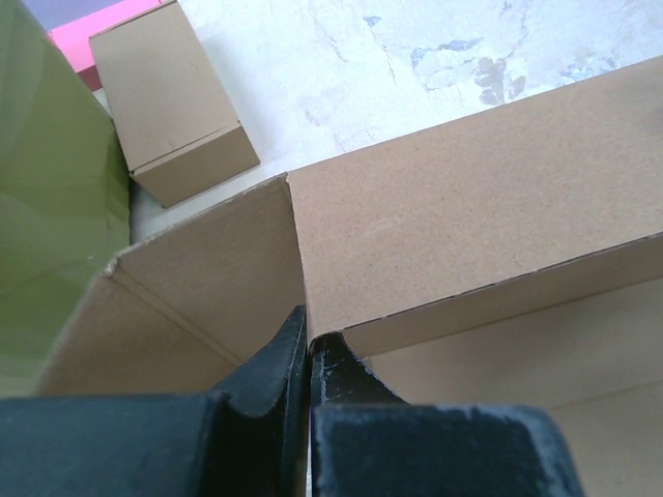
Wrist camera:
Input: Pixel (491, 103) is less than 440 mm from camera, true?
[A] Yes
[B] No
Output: [A]
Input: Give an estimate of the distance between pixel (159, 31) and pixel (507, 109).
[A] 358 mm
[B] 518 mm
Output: [A]
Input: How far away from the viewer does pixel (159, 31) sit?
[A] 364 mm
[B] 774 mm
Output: [A]
